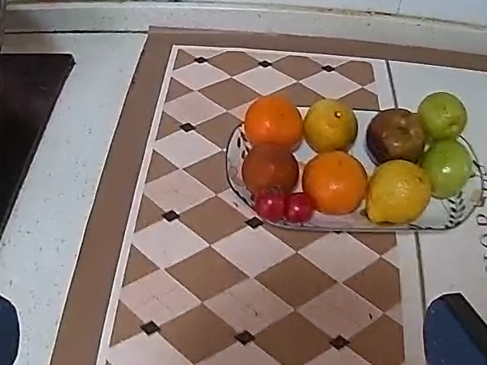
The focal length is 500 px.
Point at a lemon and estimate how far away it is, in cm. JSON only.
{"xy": [399, 191], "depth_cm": 43.4}
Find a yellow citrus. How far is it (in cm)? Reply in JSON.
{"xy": [331, 125], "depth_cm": 49.1}
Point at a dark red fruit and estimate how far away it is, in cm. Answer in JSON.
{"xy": [271, 168], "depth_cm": 46.0}
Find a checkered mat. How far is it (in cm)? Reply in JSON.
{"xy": [257, 333], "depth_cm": 41.3}
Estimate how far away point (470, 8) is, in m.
0.609
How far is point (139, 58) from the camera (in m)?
0.646
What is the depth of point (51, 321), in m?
0.418
